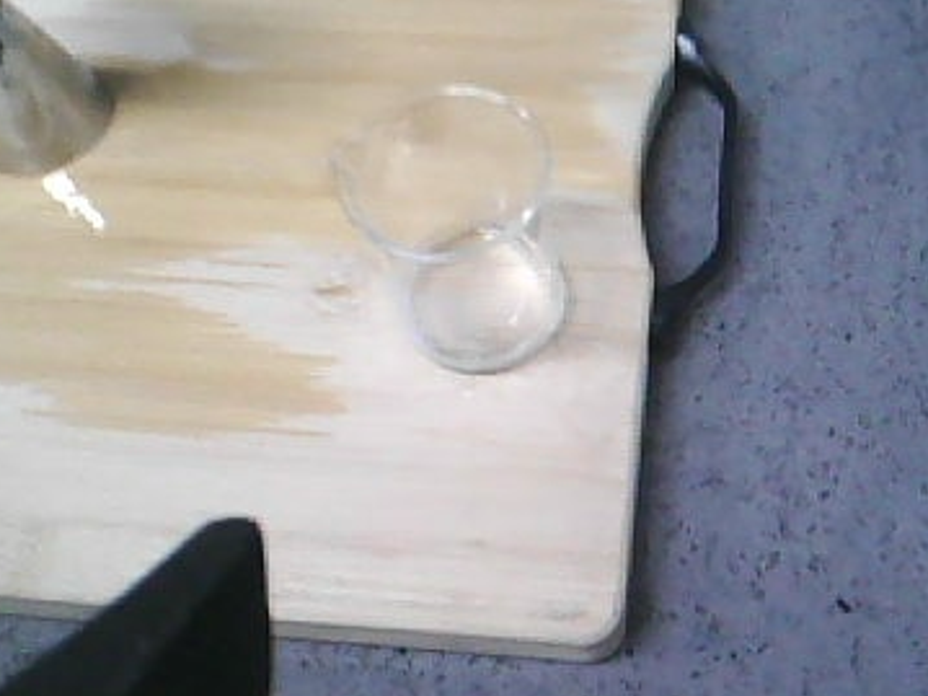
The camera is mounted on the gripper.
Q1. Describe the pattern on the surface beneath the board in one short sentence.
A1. It is speckled with small dark flecks.

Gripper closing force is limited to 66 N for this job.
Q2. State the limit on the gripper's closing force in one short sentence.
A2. The gripper's closing force is limited to 66 N.

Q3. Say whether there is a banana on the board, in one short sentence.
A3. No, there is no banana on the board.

Q4. Can you tell me the distance from the gripper's fingers to the black handle at x=696, y=190? Round it.
A4. 26 cm

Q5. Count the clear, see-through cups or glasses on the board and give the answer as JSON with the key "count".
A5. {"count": 1}

